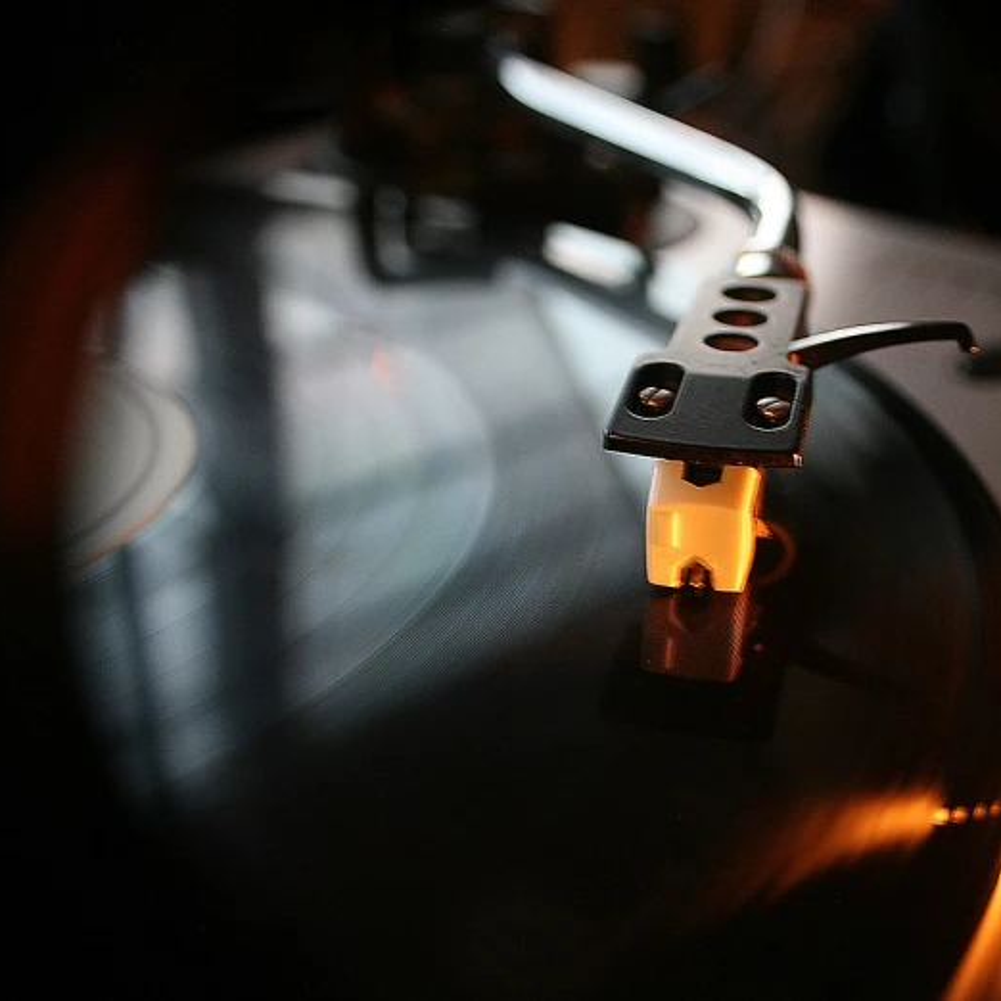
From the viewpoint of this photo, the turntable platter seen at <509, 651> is 332 millimetres away.
